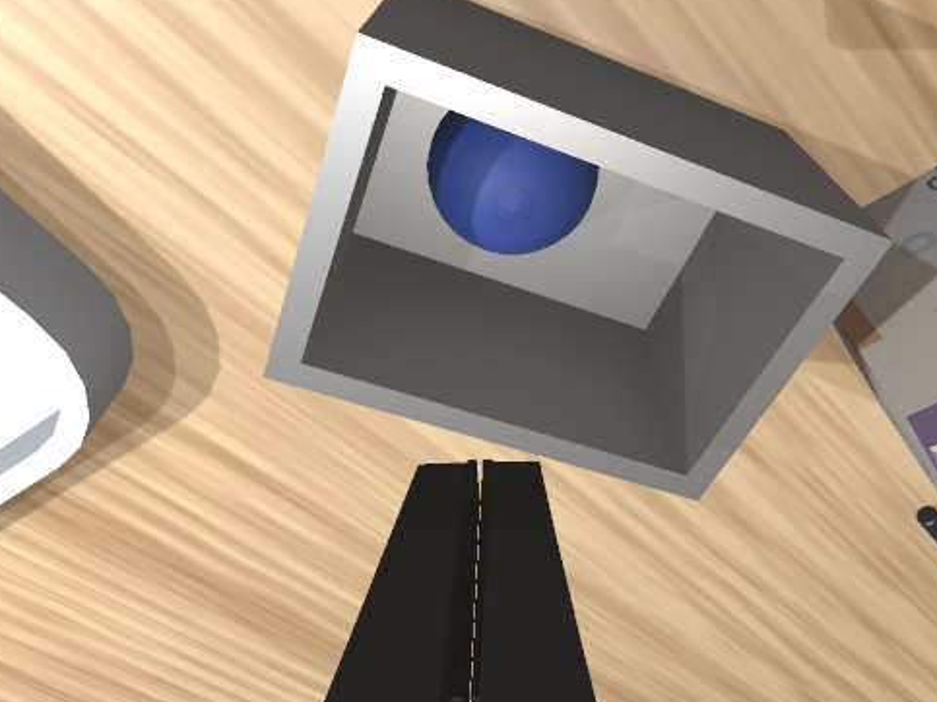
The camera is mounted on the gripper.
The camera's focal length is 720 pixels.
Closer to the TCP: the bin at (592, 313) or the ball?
The ball

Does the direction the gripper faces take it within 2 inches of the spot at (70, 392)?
No

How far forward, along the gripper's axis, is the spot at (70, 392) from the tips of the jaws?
3.6 inches

